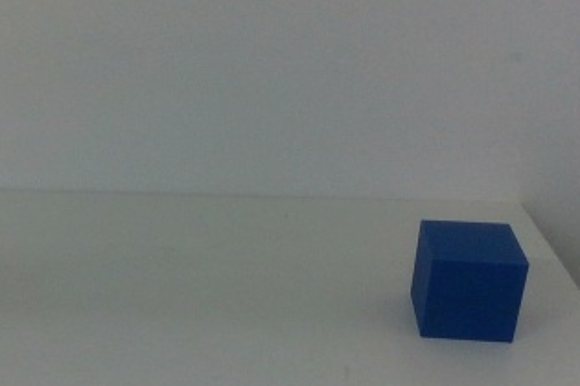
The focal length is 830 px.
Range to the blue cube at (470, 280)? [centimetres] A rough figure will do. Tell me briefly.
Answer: It's about 46 cm away.
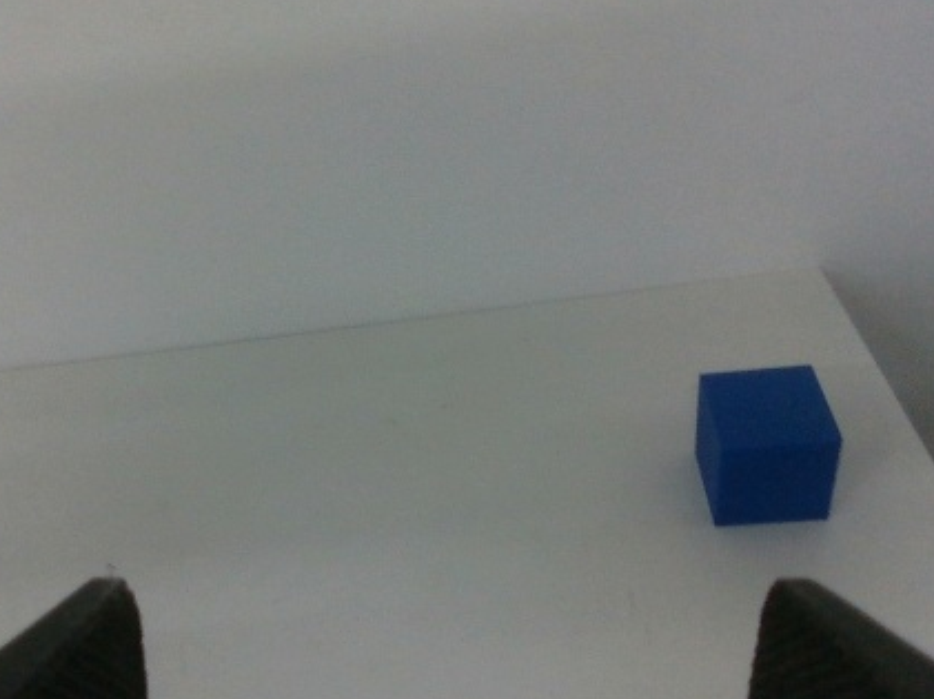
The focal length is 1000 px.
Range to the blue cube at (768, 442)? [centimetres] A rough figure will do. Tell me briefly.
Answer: It's about 44 cm away.
